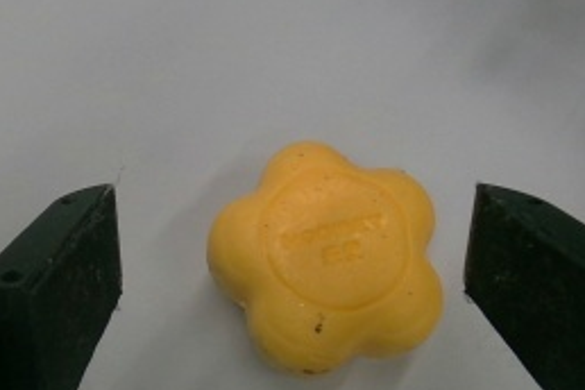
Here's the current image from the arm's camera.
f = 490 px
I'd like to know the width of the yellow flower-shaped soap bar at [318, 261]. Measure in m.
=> Approximately 0.055 m.
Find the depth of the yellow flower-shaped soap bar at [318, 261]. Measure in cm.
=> About 12.1 cm from the camera.
